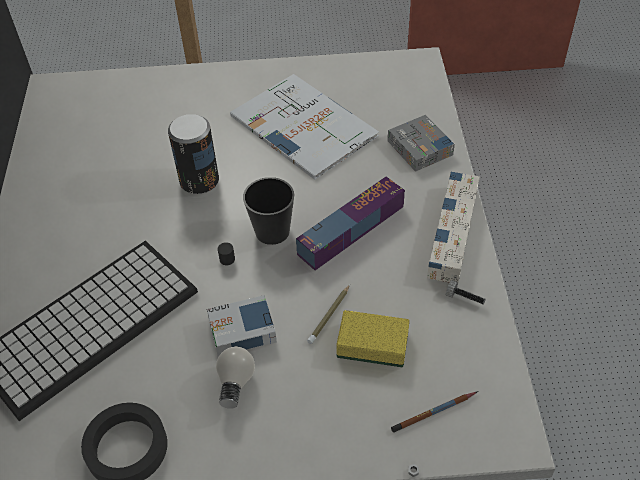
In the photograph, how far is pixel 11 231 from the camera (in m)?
1.283

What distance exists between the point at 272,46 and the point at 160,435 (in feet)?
5.905

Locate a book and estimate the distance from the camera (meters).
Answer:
(304, 125), 1.412 meters

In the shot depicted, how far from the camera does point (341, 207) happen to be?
1242mm

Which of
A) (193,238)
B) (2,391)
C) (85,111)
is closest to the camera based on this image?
(2,391)

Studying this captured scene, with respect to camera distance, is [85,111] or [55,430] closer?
[55,430]

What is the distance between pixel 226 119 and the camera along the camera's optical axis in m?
1.442

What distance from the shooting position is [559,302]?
192.1 centimetres

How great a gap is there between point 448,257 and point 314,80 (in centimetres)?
50.2

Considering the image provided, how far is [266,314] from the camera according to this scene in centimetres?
113.3

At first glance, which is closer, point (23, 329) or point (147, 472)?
point (147, 472)

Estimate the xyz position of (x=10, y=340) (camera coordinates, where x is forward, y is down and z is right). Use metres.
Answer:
(1.129, 0.141, -0.435)

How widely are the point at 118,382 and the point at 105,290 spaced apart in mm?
151

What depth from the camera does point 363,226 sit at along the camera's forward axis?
1.239 meters

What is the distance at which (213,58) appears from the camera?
100.88 inches

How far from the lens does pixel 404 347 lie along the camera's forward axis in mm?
1087

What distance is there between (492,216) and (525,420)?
1110 mm

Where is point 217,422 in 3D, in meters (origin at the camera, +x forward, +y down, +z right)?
(1.058, 0.240, -0.135)
